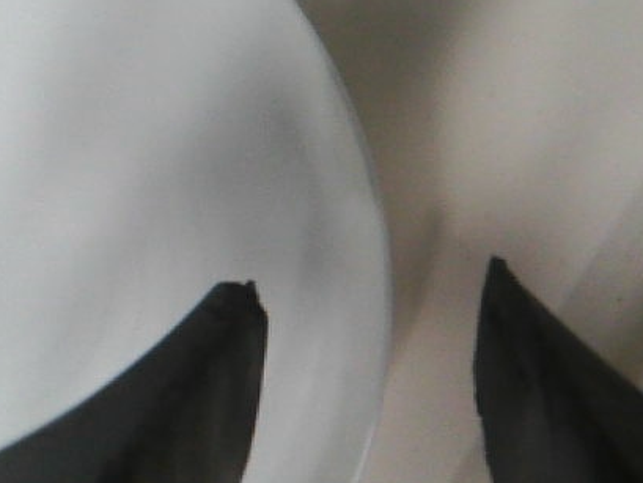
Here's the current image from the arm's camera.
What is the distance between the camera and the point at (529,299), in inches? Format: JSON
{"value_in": 4.5}
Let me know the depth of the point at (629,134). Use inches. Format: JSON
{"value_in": 5.9}
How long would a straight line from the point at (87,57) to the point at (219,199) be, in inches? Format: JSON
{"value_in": 1.6}
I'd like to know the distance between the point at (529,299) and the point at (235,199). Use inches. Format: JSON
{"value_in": 2.8}
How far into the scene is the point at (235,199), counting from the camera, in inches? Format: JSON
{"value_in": 6.4}
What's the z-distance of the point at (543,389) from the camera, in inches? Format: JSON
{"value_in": 3.8}
